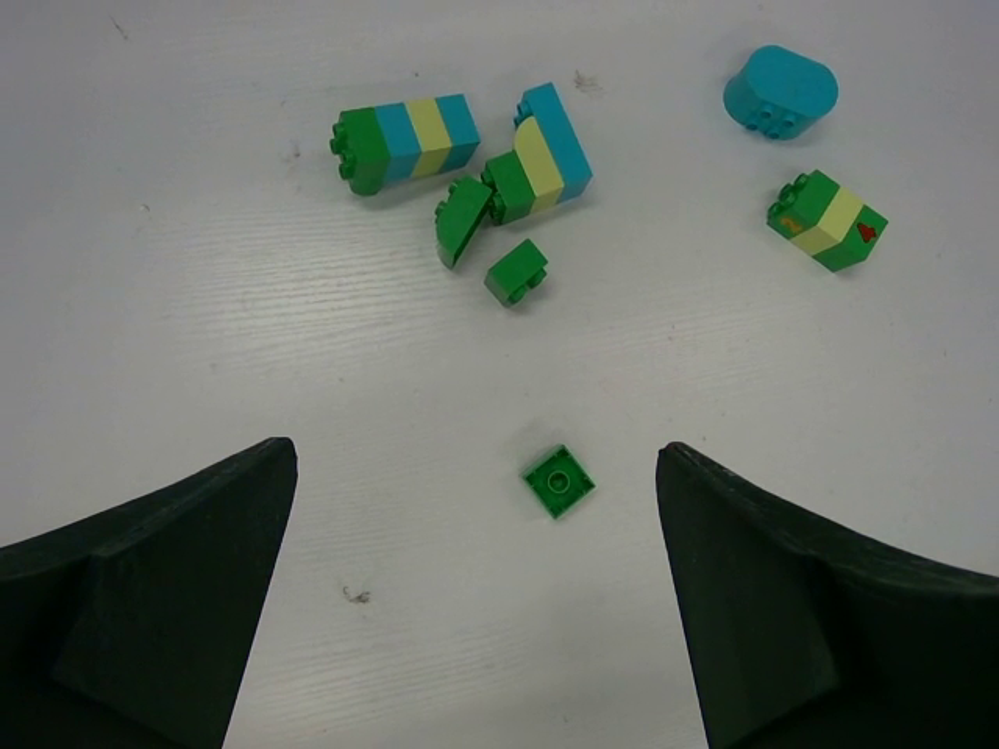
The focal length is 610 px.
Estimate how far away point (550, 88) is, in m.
0.36
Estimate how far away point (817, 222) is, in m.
0.38
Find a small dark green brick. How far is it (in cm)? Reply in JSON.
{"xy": [559, 479], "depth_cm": 36.5}
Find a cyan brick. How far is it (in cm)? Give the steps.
Position in the image: (779, 91)
Endpoints: (746, 63), (814, 122)
Size in the image = √((814 - 746)² + (122 - 63)²) = 90 px
True size ≈ 5.7 cm
Distance from the camera = focal length · true size / size in the image = 610 · 5.7 / 90 = 38.6 cm
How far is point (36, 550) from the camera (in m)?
0.08
